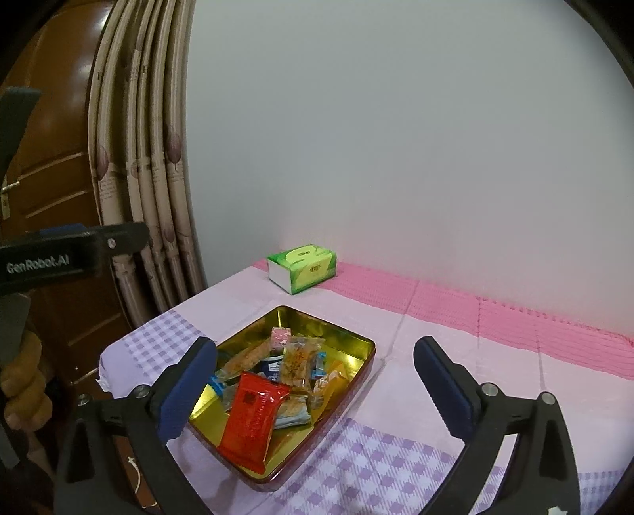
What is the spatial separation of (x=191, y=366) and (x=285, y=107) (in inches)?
26.69

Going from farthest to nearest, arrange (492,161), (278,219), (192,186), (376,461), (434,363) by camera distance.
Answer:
(192,186) > (278,219) > (492,161) > (376,461) > (434,363)

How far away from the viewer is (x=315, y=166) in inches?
23.20

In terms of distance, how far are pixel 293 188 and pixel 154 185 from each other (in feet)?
2.06

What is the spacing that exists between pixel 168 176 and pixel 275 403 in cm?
100.8

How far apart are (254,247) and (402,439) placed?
29.21 inches

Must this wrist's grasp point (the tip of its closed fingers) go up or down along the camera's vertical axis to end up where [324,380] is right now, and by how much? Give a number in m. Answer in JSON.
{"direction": "down", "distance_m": 0.097}

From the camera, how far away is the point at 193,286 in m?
1.07

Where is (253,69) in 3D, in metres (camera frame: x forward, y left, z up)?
(0.549, 0.193, 0.617)

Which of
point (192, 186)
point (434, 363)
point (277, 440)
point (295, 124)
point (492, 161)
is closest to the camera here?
point (434, 363)

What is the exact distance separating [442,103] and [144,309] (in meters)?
1.26

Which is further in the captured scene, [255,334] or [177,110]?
[177,110]

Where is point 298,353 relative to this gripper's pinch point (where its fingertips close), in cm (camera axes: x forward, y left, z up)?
(17.6, 2.4, -7.4)

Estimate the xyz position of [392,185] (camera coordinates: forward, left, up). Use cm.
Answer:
(50.6, -17.1, 18.8)

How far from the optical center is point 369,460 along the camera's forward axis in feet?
0.66

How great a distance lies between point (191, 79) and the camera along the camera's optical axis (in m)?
0.70

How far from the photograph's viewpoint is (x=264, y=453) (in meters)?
0.20

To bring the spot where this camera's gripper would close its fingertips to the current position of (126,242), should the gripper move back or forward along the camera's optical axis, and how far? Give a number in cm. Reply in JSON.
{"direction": "back", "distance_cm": 1.9}

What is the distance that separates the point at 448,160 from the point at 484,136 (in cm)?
10.1

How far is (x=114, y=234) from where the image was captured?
9.9 cm

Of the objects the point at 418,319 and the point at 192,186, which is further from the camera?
the point at 192,186

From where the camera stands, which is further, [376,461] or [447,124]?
[447,124]

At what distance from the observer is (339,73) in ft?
1.46

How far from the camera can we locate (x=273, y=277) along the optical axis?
560 mm

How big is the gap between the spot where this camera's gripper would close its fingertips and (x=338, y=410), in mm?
165

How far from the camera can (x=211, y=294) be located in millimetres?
516

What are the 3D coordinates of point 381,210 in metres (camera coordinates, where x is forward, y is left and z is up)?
(0.546, -0.152, 0.136)
